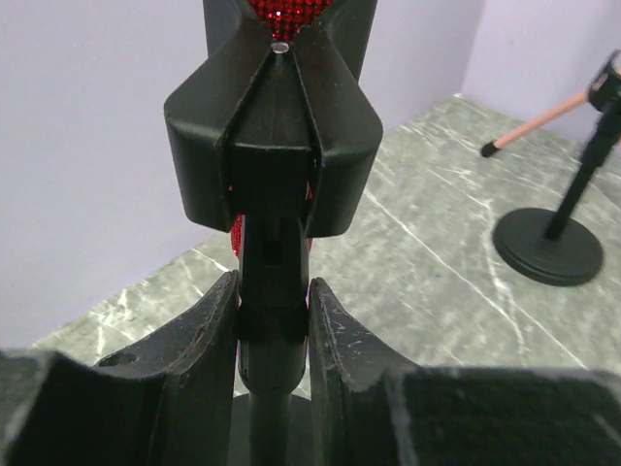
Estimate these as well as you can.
the empty stand @ [565, 223] distance from viewpoint ... 45.7 centimetres
camera-to-point [211, 427] distance ... 8.5 centimetres
point [450, 167] ↔ the empty stand @ [565, 223] distance ... 18.4 centimetres
